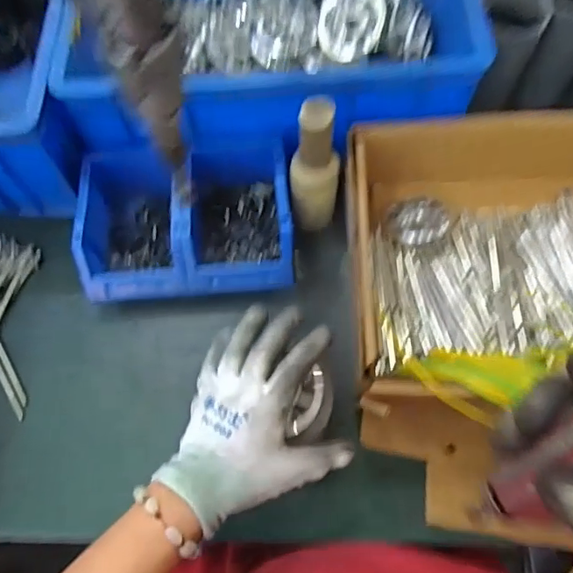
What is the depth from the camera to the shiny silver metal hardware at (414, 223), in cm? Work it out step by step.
Edges: (384, 223), (452, 223)
Physical size across the line of sight ≈ 7.1 cm
Size in pixels = 452 - 384 = 68 px
Focal length ≈ 500 px
Depth = focal length · physical size / size in pixels = 500 · 7.1 / 68 = 52.2 cm
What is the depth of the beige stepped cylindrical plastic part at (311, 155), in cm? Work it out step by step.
Edges: (314, 97), (314, 231)
Physical size across the line of sight ≈ 13.1 cm
Size in pixels = 231 - 97 = 134 px
Depth = focal length · physical size / size in pixels = 500 · 13.1 / 134 = 48.9 cm
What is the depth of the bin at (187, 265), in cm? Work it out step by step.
Edges: (72, 225), (293, 223)
Physical size across the line of sight ≈ 23.8 cm
Size in pixels = √((293 - 72)² + (225 - 223)²) = 221 px
Depth = focal length · physical size / size in pixels = 500 · 23.8 / 221 = 53.8 cm
